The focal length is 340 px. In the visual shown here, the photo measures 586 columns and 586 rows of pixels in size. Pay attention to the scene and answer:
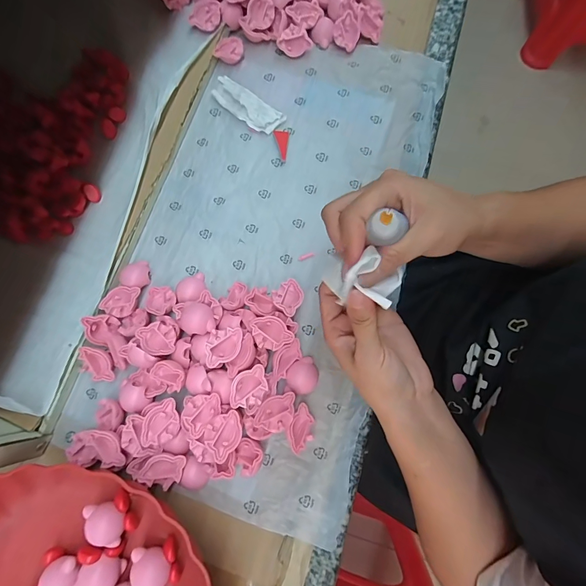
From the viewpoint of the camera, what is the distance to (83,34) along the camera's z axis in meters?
0.364

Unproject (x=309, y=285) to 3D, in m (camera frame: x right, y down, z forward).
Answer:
(0.016, -0.007, 0.323)

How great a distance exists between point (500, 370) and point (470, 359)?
40 millimetres

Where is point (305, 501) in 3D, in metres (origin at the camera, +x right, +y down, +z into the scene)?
(0.010, 0.169, 0.278)

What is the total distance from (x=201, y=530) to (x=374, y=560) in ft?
2.904

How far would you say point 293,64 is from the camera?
0.385 metres

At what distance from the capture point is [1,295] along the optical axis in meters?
0.317

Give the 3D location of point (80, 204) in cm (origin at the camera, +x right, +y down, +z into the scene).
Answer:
(-20.4, -8.5, 32.8)

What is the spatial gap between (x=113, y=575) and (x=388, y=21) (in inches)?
24.01

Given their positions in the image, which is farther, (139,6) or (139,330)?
(139,6)

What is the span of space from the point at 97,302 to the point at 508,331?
14.54 inches

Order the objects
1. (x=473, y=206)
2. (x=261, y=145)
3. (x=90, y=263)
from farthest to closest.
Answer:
(x=261, y=145) → (x=90, y=263) → (x=473, y=206)

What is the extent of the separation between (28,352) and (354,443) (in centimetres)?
29.7

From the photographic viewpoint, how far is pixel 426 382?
0.252 m

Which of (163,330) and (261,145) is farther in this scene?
(261,145)

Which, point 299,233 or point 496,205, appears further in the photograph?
point 299,233

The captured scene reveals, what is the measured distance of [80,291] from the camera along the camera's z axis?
1.036 ft

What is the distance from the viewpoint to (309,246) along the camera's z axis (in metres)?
0.332

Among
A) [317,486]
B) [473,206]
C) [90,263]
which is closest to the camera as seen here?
[473,206]

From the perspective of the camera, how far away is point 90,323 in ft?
0.980

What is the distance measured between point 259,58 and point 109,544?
48.9 cm

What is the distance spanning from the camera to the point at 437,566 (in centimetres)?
29.4

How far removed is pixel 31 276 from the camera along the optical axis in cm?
32.1
